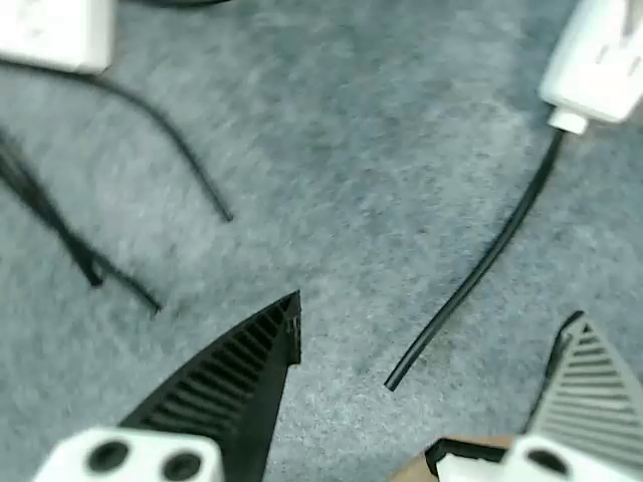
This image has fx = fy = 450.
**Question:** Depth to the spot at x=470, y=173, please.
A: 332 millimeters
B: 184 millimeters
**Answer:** B

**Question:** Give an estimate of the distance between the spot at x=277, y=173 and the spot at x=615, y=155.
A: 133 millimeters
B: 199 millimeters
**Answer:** A

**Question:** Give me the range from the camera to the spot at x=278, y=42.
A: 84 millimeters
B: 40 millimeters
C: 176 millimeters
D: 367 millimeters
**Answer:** C

